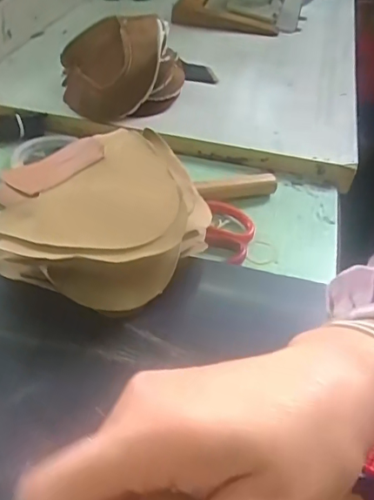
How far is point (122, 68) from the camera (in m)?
0.566
